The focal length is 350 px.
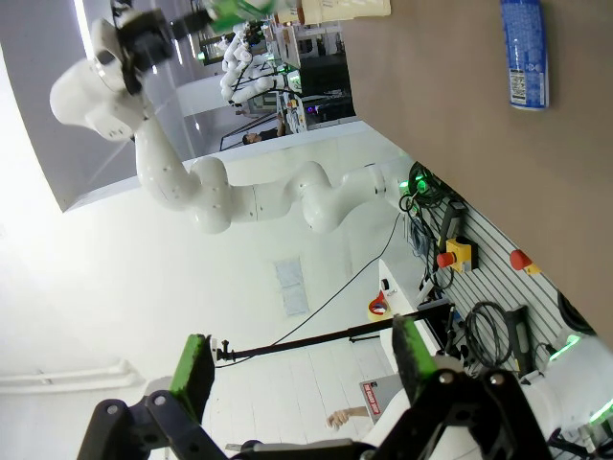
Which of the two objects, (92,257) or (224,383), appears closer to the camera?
(92,257)

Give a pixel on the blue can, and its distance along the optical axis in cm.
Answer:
[524, 53], 28.8 cm

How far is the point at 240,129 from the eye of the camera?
291.07 inches

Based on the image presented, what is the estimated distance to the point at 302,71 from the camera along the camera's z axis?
2893 mm

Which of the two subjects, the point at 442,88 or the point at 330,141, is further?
the point at 330,141

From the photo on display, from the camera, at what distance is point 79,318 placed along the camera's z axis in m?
2.46

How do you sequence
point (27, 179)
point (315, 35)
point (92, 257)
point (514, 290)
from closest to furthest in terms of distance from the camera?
point (514, 290)
point (27, 179)
point (92, 257)
point (315, 35)

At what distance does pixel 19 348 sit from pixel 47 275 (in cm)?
131.1

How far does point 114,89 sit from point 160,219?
183.0 centimetres

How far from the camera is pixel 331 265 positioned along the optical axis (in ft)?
8.51

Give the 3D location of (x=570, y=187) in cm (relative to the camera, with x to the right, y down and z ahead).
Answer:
(32.5, -6.0, 33.2)

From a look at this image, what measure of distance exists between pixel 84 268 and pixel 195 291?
2.953ft

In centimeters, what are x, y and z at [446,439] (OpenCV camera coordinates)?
(18.7, 27.0, 37.5)

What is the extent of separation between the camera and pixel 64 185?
6.847 feet

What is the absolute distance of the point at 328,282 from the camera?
2672 mm

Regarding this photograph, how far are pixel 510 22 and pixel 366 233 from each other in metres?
2.23

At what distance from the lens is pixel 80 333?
2561 millimetres

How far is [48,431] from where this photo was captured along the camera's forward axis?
98.91 inches
